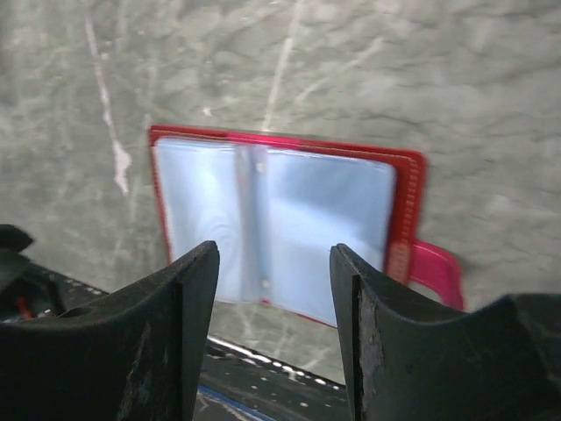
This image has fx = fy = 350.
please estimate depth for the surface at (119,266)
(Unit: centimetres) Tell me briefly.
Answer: The camera sees the surface at (119,266) at a depth of 28.5 centimetres.
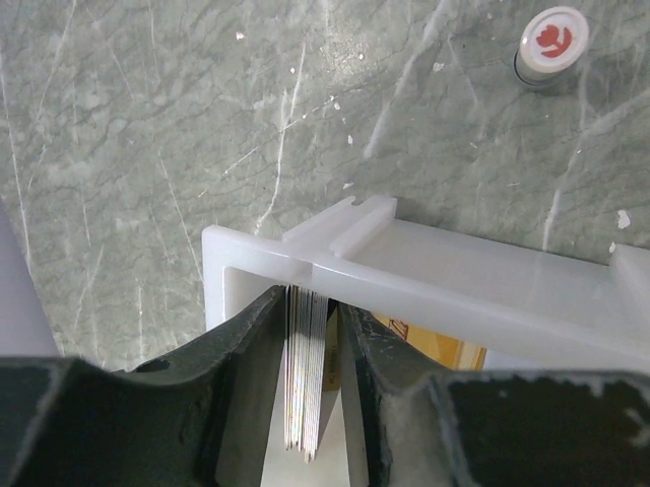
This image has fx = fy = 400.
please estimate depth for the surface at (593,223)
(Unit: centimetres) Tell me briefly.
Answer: The camera sees the surface at (593,223) at a depth of 14.8 centimetres.
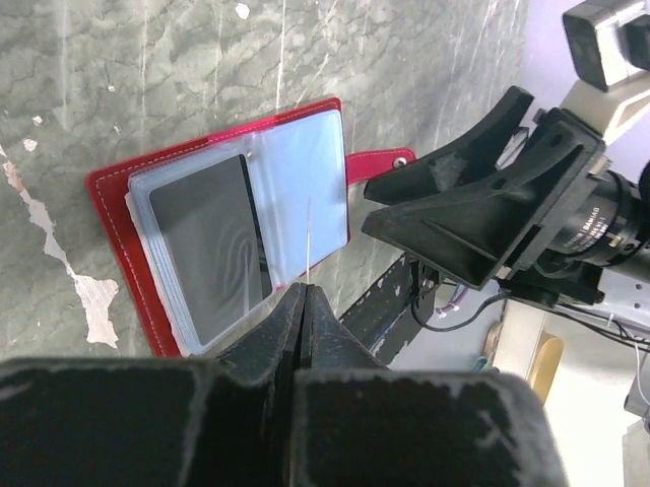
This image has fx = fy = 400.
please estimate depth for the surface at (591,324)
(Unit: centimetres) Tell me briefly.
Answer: The camera sees the surface at (591,324) at a depth of 67.2 centimetres.
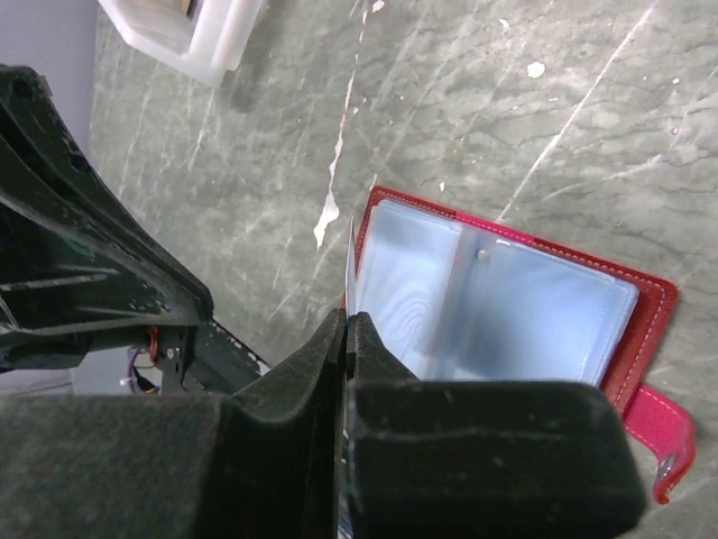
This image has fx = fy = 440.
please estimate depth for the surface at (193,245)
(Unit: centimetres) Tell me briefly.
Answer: The camera sees the surface at (193,245) at a depth of 41.7 centimetres.
